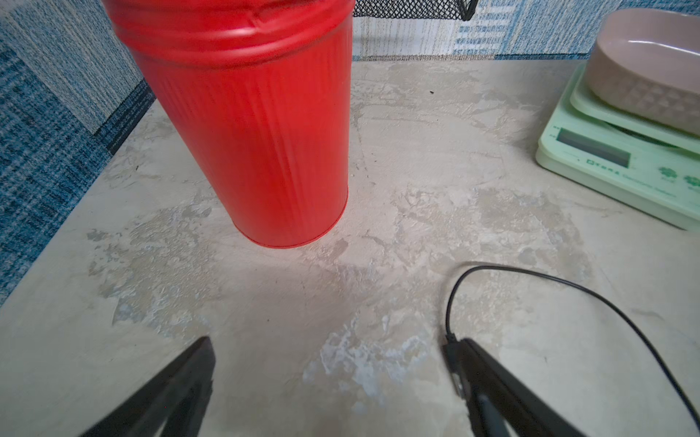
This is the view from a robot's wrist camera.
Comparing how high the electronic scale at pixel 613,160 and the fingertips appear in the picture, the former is higher.
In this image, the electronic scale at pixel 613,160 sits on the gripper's right.
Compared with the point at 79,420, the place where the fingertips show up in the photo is higher.
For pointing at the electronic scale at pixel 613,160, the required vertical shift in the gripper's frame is up.
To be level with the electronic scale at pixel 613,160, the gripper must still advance 5.5 in.
